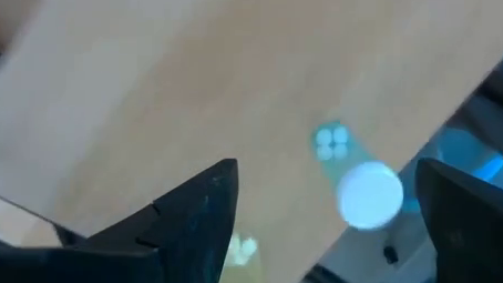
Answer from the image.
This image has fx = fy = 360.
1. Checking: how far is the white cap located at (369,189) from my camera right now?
~5.6 in
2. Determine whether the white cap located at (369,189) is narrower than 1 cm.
no
